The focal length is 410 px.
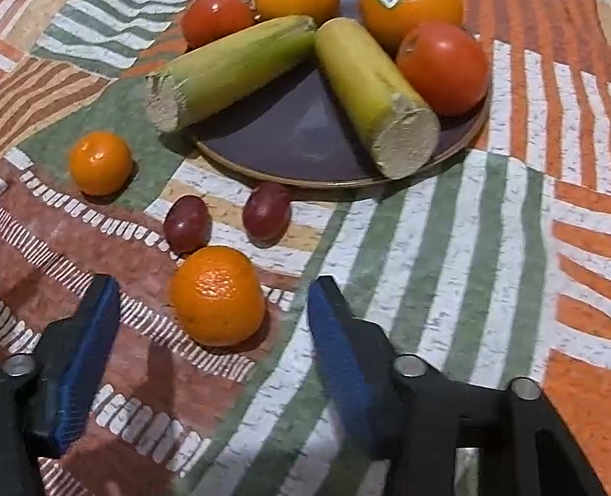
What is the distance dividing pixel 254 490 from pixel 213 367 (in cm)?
5.1

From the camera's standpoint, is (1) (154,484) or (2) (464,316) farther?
(2) (464,316)

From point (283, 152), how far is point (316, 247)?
0.06 metres

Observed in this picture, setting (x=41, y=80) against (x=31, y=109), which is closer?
(x=31, y=109)

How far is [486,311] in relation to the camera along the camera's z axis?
157 mm

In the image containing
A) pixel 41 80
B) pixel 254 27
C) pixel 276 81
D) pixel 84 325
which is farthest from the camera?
pixel 41 80

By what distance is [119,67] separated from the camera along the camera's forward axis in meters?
0.28

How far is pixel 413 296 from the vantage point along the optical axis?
162mm

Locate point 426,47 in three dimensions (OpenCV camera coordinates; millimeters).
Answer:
(64, -94, 181)

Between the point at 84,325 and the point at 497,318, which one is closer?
the point at 84,325

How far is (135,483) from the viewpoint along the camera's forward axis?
0.12 m

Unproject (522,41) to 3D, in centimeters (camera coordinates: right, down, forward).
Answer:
(16.6, -13.6, 24.4)

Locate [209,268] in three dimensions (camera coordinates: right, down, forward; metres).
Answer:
(-0.034, 0.008, 0.146)

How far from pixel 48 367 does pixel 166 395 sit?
3.02 inches

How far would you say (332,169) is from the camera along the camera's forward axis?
192 mm

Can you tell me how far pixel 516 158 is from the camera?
19.8 cm

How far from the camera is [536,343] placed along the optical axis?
149mm

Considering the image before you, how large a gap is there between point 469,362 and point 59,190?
22.1cm

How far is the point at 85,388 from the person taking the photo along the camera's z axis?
0.08 metres

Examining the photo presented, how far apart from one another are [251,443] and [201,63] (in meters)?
0.17

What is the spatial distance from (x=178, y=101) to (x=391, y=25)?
0.425 ft

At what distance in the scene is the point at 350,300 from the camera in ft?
0.54

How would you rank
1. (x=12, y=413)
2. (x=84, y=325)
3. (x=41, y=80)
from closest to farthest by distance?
(x=12, y=413), (x=84, y=325), (x=41, y=80)
